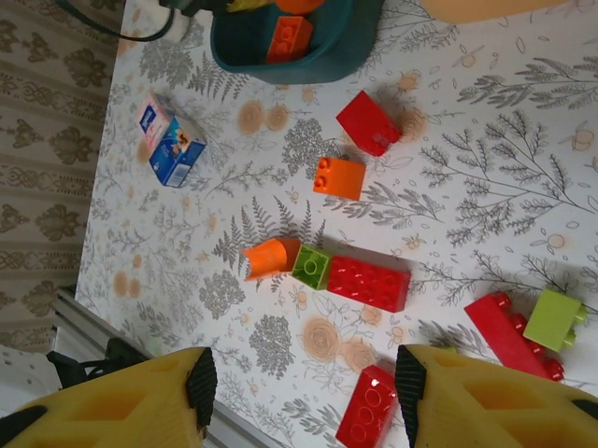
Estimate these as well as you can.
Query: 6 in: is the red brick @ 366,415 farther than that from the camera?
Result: Yes.
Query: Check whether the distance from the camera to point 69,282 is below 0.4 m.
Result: No.
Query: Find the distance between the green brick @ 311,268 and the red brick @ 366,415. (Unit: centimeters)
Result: 12.5 cm.
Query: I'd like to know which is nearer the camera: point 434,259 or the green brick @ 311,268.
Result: Point 434,259.
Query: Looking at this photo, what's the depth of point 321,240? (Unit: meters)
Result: 0.344 m.
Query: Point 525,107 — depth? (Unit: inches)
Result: 10.0 in.
